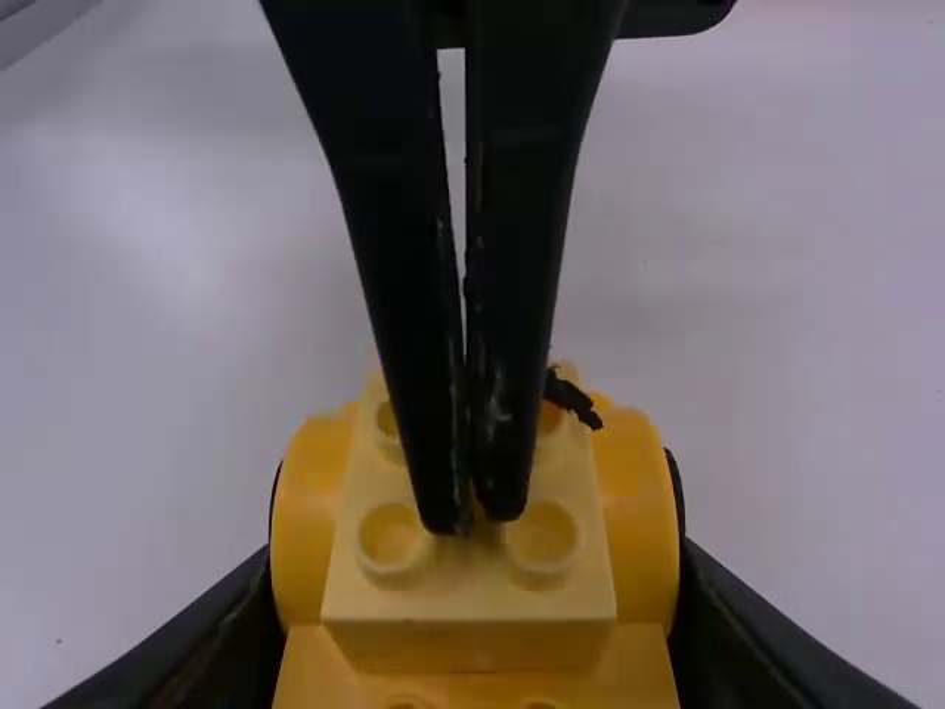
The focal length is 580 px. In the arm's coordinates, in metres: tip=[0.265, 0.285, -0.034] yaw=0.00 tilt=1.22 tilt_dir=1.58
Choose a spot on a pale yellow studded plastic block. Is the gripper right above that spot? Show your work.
Pale yellow studded plastic block: pixel (474, 600)
Going straight down, the gripper lands at: (478, 573)
Offset right in the image ≈ 0.001 m
Offset up in the image ≈ -0.017 m
Image right, in the arm's axes = (cos(yaw), sin(yaw)) = (cos(0.00), sin(0.00)) = (1.000, 0.000)
Image up, in the arm's axes = (-sin(yaw), cos(yaw)) = (0.000, 1.000)
Move = offset right · image right + offset up · image up = 0.001 · (1.000, 0.000) + (-0.017) · (0.000, 1.000) = (0.001, -0.017) m
Goal = tip + move = (0.265, 0.285) + (0.001, -0.017) = (0.266, 0.268) m
Distance to move = √(0.001² + (-0.017)²) = 0.017 m
Lined up (within 0.02 m)? 0.017 < 0.02, so yes
